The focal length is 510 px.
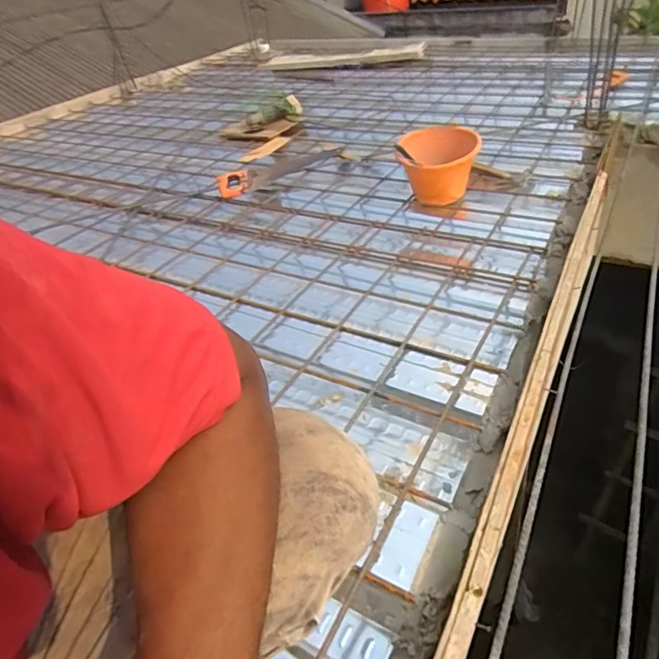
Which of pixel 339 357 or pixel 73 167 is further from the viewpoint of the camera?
pixel 73 167

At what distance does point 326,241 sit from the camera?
1453 mm

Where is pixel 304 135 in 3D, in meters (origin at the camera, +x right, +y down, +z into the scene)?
(-0.111, -0.886, 2.266)

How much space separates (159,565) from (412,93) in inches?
107.37

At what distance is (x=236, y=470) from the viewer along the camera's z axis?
0.981 feet

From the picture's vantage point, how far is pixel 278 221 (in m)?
1.647

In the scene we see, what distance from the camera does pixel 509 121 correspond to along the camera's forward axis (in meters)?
2.120

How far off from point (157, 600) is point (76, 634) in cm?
14.9

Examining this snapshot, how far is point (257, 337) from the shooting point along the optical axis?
1.177m

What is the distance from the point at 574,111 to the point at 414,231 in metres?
1.276

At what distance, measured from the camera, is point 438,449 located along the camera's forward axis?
36.37 inches

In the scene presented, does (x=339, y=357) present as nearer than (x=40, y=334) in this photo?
No

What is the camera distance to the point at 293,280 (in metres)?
1.397

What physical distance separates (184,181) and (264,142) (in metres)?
0.445

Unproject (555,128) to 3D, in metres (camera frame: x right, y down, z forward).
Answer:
(0.909, -0.810, 1.945)

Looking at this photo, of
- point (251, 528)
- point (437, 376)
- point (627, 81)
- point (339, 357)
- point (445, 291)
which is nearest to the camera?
point (251, 528)

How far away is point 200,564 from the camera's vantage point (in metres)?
0.276

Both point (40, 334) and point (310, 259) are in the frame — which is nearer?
point (40, 334)

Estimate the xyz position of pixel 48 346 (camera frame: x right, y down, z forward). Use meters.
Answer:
(-0.106, 0.006, 0.198)

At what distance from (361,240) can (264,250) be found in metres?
0.289

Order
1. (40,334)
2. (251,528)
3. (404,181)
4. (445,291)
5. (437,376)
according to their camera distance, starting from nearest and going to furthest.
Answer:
(40,334) < (251,528) < (437,376) < (445,291) < (404,181)

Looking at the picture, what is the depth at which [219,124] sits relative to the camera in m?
2.611

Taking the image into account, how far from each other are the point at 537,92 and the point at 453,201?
1.205 metres
